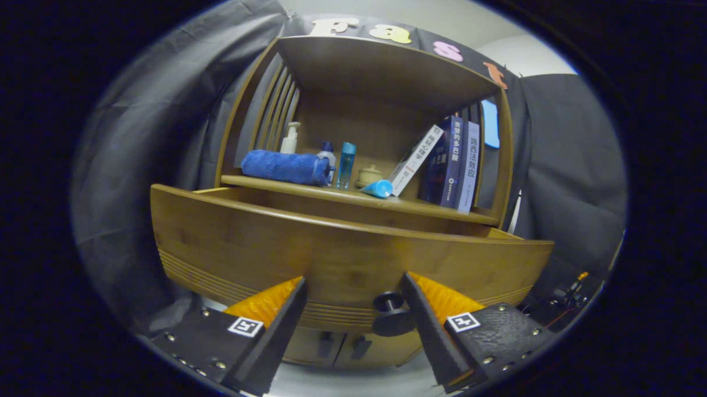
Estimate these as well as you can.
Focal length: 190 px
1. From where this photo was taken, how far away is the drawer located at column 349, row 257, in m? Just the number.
0.135
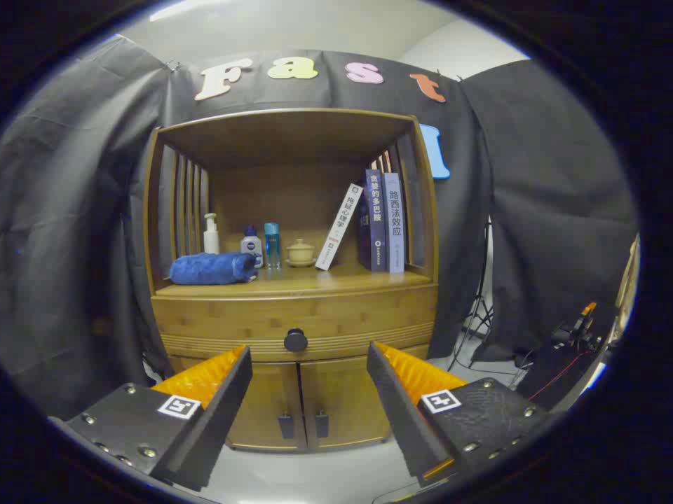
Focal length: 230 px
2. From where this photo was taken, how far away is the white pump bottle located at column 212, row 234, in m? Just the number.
0.558
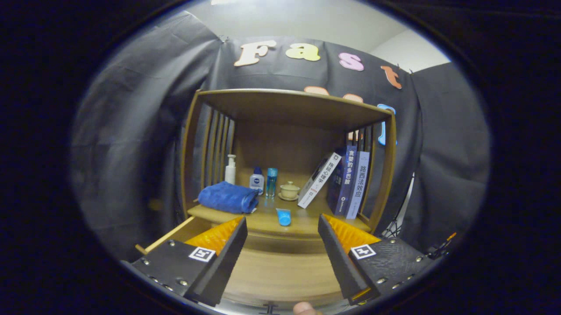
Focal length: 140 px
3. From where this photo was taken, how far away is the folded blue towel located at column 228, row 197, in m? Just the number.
0.374
